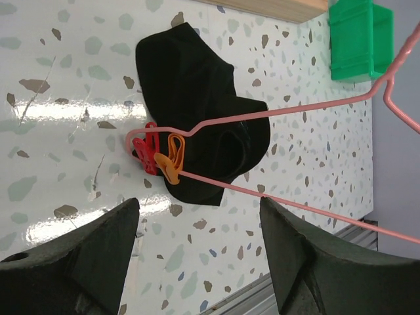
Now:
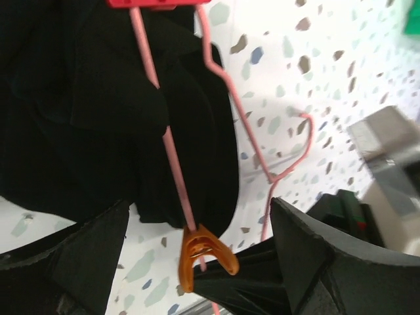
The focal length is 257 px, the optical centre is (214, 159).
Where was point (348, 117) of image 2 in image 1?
[310, 140]
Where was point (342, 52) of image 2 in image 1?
[289, 96]
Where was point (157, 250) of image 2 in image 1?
[185, 245]
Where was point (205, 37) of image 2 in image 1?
hidden
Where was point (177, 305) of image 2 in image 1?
[206, 301]
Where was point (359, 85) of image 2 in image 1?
[311, 117]
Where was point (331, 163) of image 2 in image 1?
[307, 177]
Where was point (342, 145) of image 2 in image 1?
[312, 162]
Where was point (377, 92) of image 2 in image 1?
[328, 121]
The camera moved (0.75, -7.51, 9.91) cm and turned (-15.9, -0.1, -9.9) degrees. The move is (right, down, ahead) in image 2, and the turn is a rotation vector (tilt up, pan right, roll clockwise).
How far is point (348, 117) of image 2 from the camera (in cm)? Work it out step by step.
Same point in image 1: (310, 140)
Lens distortion: small
Corrected for the turn = (310, 140) rotated by (15.9, 0.1, 9.9) degrees = (324, 84)
Parallax in y = 84 - 117 = -33 px
Pixels from centre = 84 - 159 = -75 px
Depth = (focal length * move down - pixels from centre * move ahead) / parallax = (257 * (-7.51) - (-75) * 9.91) / (-33) = (-1930.07 - (-743.25)) / (-33) = -1186.82 / (-33) = 36.0 cm
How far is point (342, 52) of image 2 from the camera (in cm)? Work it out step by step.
Same point in image 1: (289, 96)
Lens distortion: small
Corrected for the turn = (289, 96) rotated by (15.9, 0.1, 9.9) degrees = (315, 29)
Parallax in x = 315 - 342 = -27 px
Pixels from centre = 315 - 214 = 101 px
Depth = (focal length * move right - pixels from centre * move ahead) / parallax = (257 * 0.75 - 101 * 9.91) / (-27) = (192.75 - 1000.91) / (-27) = -808.16 / (-27) = 29.9 cm
